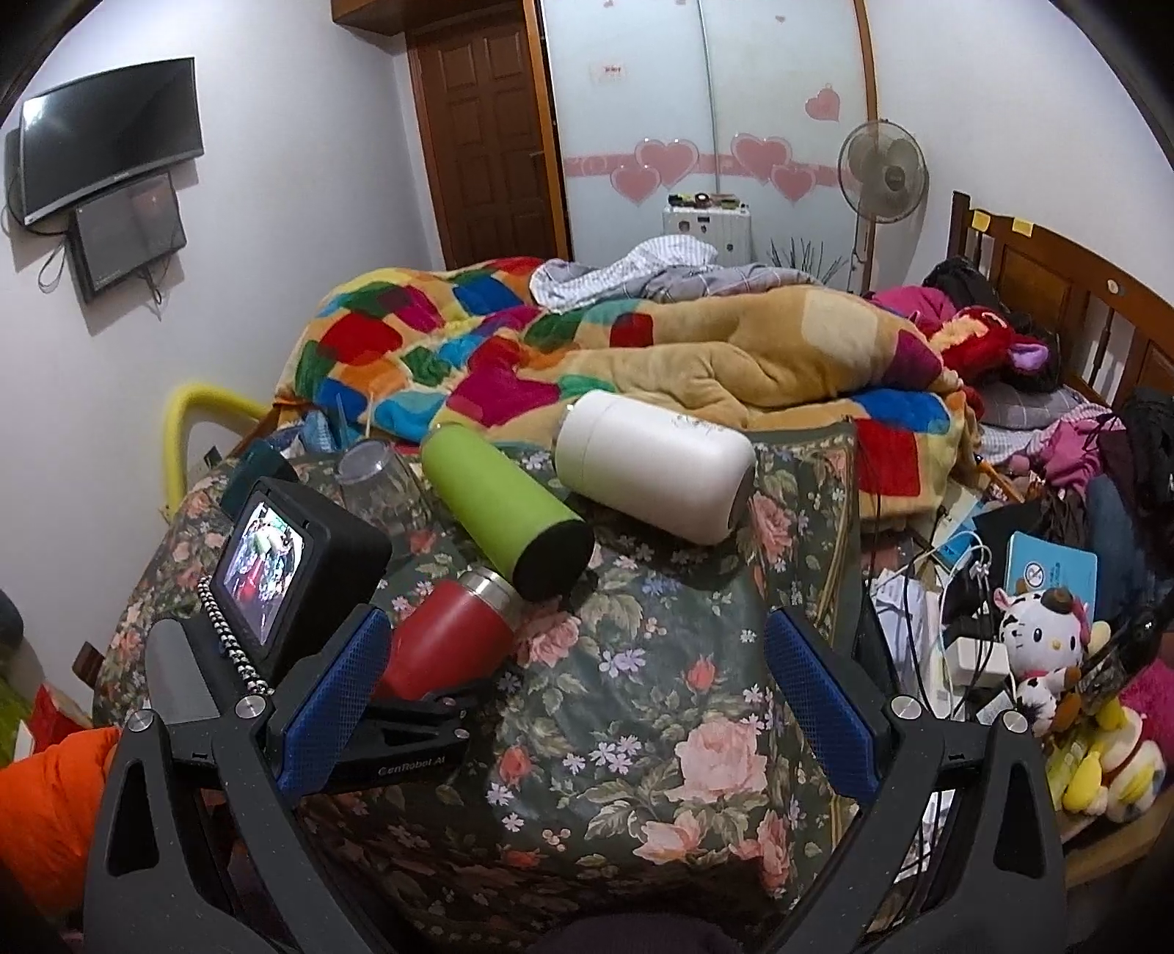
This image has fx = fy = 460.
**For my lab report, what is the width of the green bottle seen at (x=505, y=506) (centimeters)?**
6.3 centimeters

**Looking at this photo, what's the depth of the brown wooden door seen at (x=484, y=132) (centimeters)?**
209.6 centimeters

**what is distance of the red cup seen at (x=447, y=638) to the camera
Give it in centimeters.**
23.7 centimeters

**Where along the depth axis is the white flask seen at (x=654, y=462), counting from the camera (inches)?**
11.7 inches

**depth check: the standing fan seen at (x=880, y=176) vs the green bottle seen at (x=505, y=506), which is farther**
The standing fan

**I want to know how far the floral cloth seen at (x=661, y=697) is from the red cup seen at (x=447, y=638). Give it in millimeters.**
132 millimeters

